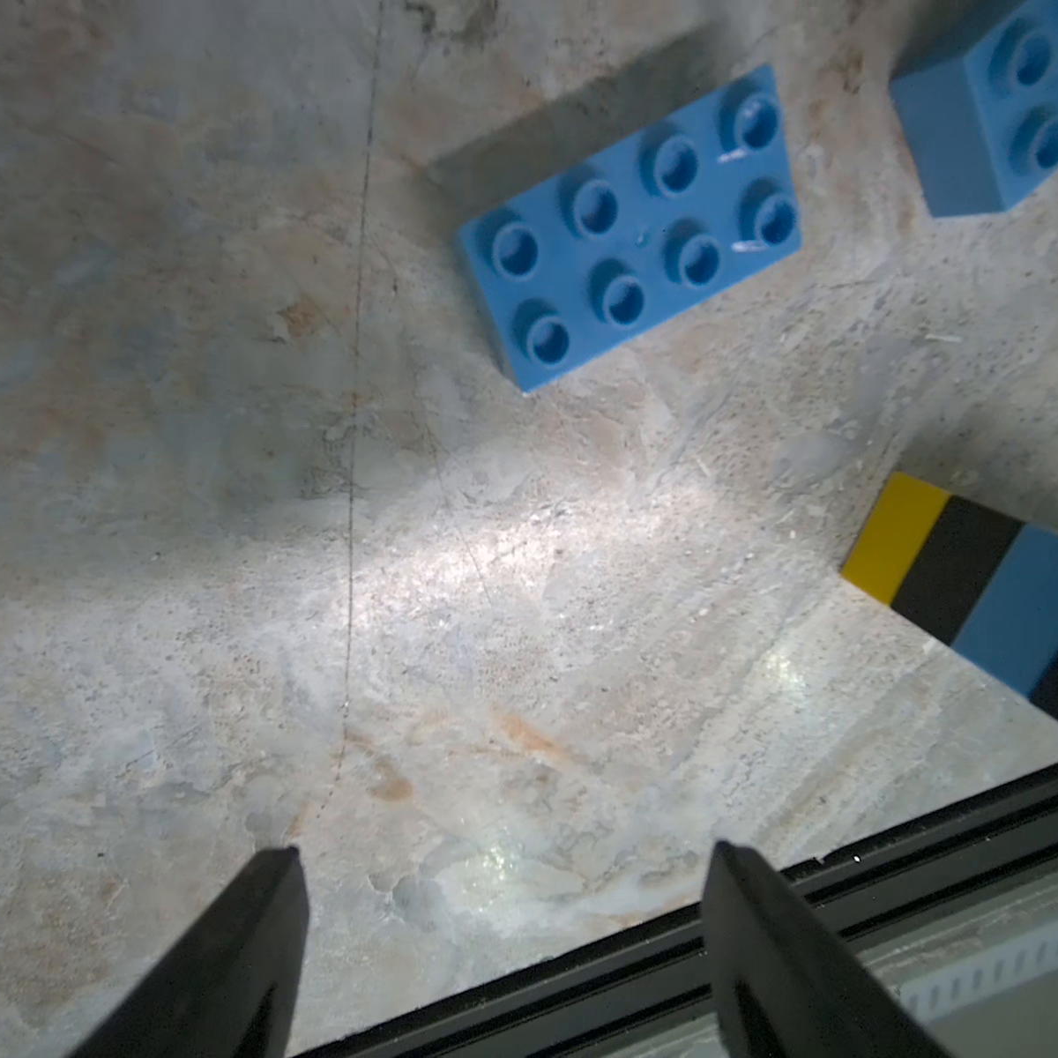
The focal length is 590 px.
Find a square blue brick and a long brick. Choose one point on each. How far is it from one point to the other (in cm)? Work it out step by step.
Square blue brick: at (1013, 108), depth ≈ 11.7 cm
Long brick: at (626, 230), depth ≈ 11.2 cm
Gap across the image ≈ 8.2 cm
Depth gap = 11.7 - 11.2 = 0.5 cm
Total distance = √(gap across the image² + depth gap²) = √(8.2² + 0.5²) = 8.2 cm
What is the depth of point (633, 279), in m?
0.11
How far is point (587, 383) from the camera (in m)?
0.14
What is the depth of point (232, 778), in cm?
16.2
